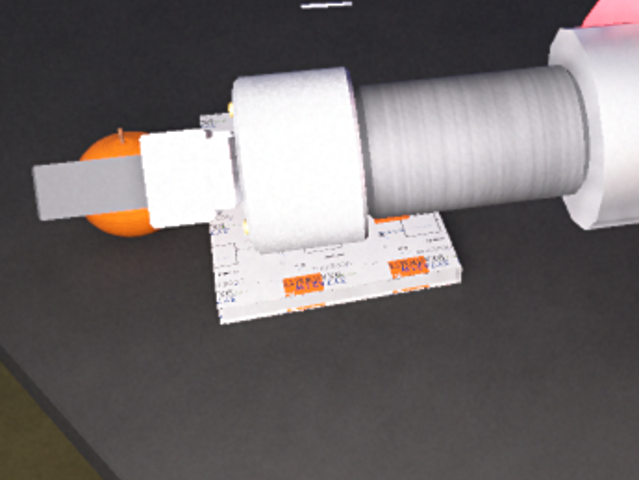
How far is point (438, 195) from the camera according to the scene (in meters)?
0.308

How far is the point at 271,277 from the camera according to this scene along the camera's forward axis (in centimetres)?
57.4

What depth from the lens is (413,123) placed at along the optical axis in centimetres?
30.0

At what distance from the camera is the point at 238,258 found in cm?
59.0

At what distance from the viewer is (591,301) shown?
0.552 meters

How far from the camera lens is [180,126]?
0.738m

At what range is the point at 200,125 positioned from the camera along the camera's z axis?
713mm

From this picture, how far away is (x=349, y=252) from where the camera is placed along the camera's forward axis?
586 mm
